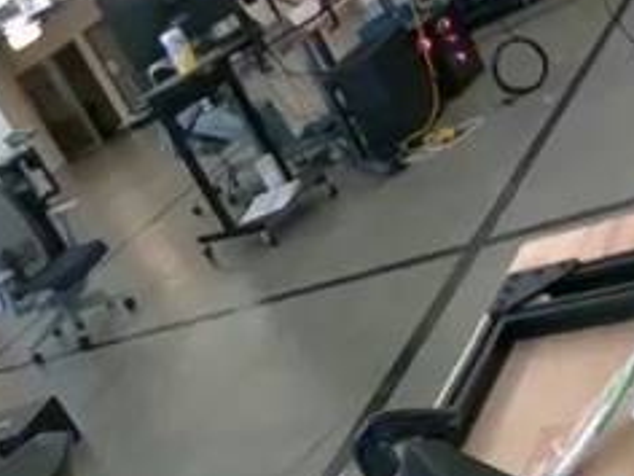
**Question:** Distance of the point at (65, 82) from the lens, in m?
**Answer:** Approximately 5.48 metres.

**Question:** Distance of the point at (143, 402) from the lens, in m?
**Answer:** Approximately 3.40 metres.

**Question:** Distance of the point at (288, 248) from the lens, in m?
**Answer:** Approximately 4.27 metres.

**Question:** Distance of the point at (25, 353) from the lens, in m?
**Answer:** Approximately 4.60 metres.

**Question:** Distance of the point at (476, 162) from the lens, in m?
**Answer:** Approximately 4.07 metres.

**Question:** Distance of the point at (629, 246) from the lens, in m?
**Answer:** Approximately 0.76 metres.

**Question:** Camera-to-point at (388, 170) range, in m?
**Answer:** Approximately 4.57 metres.

